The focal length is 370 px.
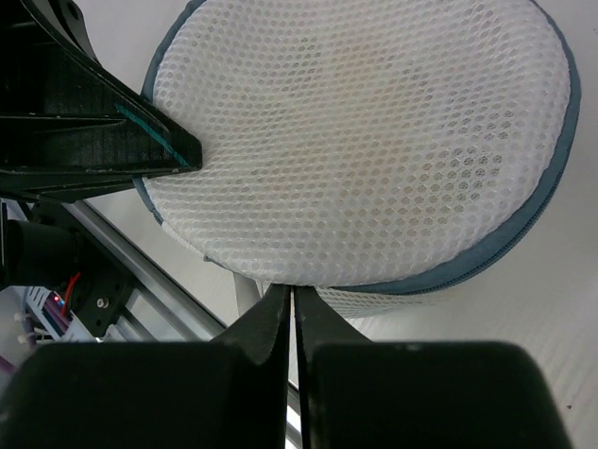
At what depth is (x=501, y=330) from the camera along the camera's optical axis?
21.4cm

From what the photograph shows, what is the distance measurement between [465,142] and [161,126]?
11.3 cm

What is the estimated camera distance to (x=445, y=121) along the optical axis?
5.19 inches

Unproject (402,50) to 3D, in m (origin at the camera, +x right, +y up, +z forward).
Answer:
(0.042, 0.071, 0.151)

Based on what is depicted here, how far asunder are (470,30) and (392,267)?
0.096 metres

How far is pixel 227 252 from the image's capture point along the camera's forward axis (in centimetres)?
13.0

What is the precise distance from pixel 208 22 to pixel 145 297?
0.817ft

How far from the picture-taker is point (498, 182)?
0.119 metres

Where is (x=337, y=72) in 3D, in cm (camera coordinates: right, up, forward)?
(1.7, 6.4, 15.7)

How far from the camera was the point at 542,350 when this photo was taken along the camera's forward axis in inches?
8.04

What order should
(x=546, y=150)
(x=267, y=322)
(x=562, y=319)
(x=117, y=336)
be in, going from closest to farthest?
1. (x=267, y=322)
2. (x=546, y=150)
3. (x=562, y=319)
4. (x=117, y=336)

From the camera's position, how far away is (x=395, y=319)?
0.792 feet

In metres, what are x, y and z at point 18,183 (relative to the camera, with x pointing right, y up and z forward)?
(-0.118, 0.017, 0.155)

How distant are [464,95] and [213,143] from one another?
9.7 cm

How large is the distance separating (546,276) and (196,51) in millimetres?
218

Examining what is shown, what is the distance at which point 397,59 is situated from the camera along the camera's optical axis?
0.151m

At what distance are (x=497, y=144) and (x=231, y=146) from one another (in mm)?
97

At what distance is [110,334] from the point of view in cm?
33.6

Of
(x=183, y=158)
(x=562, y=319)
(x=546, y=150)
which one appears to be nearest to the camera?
(x=546, y=150)

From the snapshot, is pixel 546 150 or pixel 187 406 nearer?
pixel 187 406

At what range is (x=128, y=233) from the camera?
0.363 meters

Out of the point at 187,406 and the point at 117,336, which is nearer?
the point at 187,406
